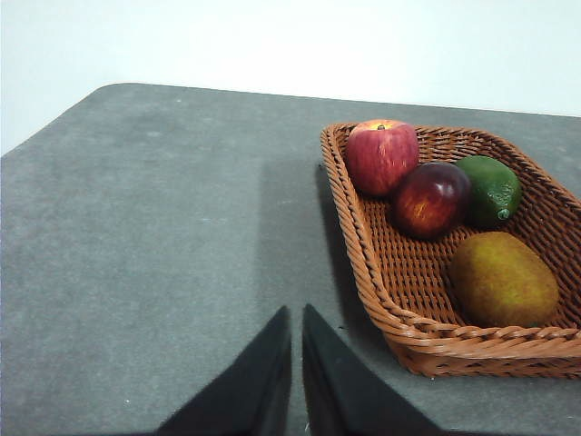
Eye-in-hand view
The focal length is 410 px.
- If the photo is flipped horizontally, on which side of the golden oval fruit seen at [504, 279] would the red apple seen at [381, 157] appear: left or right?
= right
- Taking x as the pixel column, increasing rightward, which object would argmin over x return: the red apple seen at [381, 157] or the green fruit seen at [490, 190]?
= the red apple
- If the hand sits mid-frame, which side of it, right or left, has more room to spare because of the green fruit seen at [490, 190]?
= left
